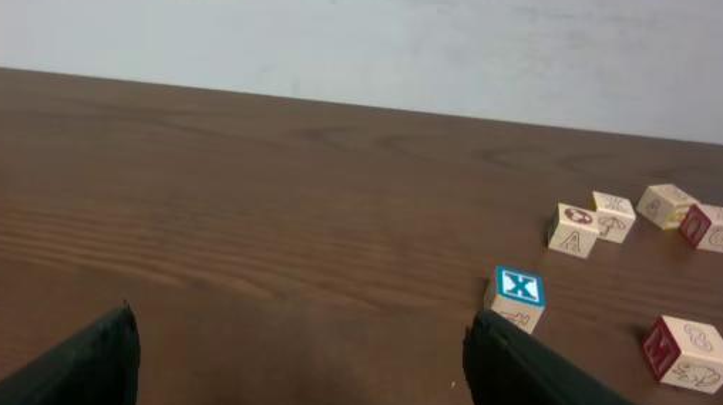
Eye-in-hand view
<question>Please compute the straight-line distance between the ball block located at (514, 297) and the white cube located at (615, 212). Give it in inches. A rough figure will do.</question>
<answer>6 inches.</answer>
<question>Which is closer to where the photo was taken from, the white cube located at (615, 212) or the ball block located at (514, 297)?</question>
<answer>The ball block.</answer>
